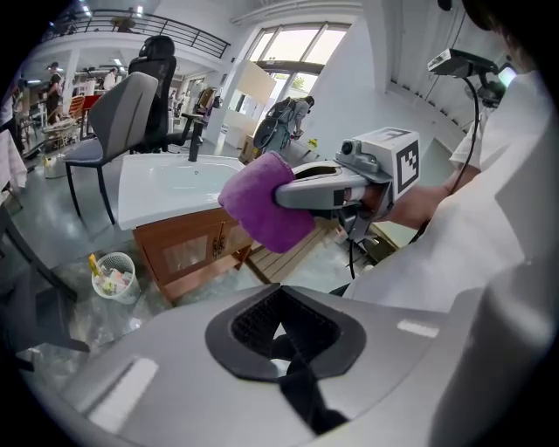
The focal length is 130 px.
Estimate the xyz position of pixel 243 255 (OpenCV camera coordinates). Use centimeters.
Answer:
(-27.1, 26.2, 97.1)

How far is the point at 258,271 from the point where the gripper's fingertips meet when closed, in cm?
107.1

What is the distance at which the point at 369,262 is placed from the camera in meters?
2.246

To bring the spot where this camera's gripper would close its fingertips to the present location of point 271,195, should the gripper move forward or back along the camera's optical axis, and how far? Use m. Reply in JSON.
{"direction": "forward", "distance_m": 0.035}

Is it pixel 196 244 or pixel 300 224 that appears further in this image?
pixel 196 244

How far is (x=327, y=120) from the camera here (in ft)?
6.967

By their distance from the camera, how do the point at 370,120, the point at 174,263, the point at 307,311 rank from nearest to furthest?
the point at 307,311 < the point at 174,263 < the point at 370,120

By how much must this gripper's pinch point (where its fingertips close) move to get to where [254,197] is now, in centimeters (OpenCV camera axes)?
(-3.4, -7.9, 3.2)

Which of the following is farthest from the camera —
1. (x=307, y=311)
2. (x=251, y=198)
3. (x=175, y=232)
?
(x=175, y=232)

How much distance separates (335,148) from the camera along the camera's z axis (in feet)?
7.305

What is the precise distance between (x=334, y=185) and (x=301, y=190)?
35 mm

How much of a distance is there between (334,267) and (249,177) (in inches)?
77.07

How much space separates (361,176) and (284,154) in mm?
2866

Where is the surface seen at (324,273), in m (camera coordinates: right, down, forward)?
(0.586, 0.674, 1.569)

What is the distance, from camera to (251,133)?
297.8cm

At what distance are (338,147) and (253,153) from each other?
1.643 m

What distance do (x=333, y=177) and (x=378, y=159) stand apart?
0.058 metres

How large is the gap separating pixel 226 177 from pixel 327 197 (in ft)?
2.054

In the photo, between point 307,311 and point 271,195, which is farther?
point 271,195

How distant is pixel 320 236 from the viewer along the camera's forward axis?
2010 millimetres

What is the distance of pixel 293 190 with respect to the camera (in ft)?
0.449

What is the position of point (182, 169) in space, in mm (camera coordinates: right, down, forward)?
(-426, -230, 489)

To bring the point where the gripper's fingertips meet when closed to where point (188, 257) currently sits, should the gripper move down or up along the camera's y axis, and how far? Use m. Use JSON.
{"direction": "down", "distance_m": 0.095}

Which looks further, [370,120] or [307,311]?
[370,120]

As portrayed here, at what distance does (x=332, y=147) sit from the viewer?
2.252m

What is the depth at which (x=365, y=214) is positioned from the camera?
161 millimetres

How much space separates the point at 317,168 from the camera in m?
0.179
